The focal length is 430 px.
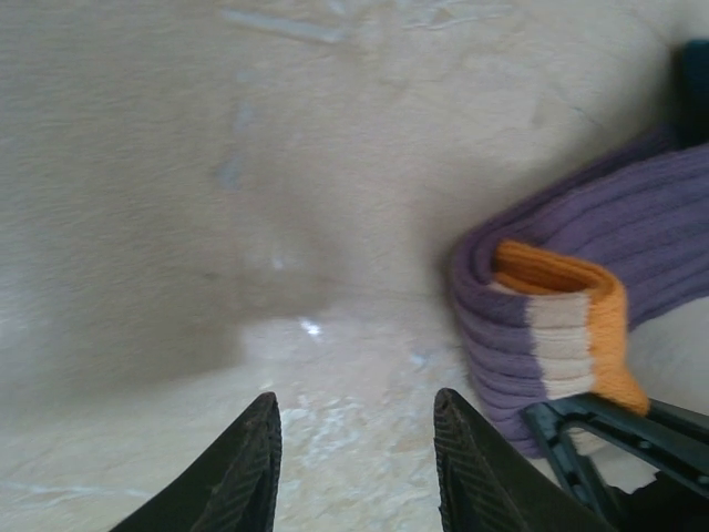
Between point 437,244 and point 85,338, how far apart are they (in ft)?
0.298

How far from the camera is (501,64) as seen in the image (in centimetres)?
11.4

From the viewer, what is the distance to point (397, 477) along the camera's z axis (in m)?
0.150

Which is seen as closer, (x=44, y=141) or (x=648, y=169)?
(x=44, y=141)

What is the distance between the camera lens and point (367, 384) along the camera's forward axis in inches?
5.14

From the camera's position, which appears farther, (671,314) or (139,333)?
(671,314)

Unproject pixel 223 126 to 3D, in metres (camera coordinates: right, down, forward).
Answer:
(-0.027, -0.029, 0.090)

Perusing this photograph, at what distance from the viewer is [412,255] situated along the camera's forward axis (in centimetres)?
12.2

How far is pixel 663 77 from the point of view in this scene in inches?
5.54

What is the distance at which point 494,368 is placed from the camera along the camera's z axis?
0.416ft

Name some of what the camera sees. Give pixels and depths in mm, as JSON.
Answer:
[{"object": "folded sock", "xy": [620, 244], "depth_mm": 147}]

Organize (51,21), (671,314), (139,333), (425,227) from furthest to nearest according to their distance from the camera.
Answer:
(671,314), (425,227), (139,333), (51,21)

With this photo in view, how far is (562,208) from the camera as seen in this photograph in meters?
0.132

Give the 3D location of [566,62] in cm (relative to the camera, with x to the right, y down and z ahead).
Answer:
(6.2, -5.7, 12.2)

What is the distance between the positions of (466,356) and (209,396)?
0.267ft

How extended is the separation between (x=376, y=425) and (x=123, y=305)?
0.084 m

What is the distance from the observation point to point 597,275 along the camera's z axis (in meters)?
0.114
